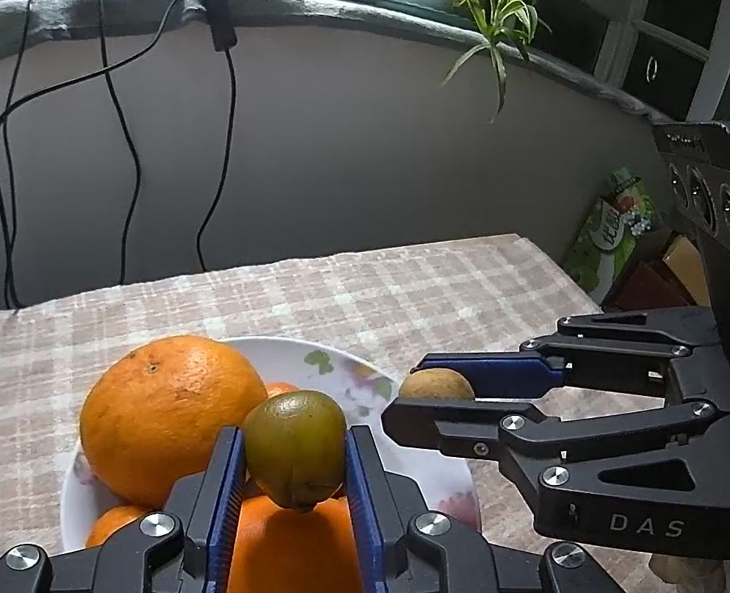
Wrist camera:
- depth gap the plate near column 377, row 379 vs the green fruit near column 297, row 445: 12.4 centimeters.
- camera depth of the oranges near column 164, row 416: 13.0 centimeters.
- the plate near column 377, row 379 ↔ the green fruit near column 297, row 445 distance: 12.6 centimeters.
- sensor-to-spot at pixel column 500, row 272 distance: 41.7 centimeters.
- the spot at pixel column 183, row 443 depth from viewpoint: 12.8 centimeters.
- the spot at pixel column 215, row 585 compared to the spot at pixel column 547, row 328, nearer: The spot at pixel column 215, row 585.
- camera depth of the spot at pixel column 280, row 189: 45.2 centimeters.
